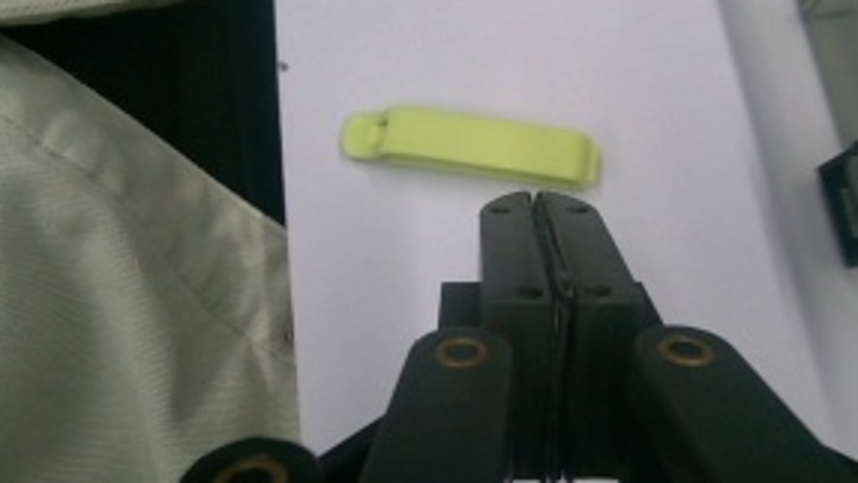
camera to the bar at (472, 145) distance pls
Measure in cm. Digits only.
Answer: 17.0
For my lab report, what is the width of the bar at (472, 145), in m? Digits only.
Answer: 0.015
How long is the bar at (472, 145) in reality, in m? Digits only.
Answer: 0.069
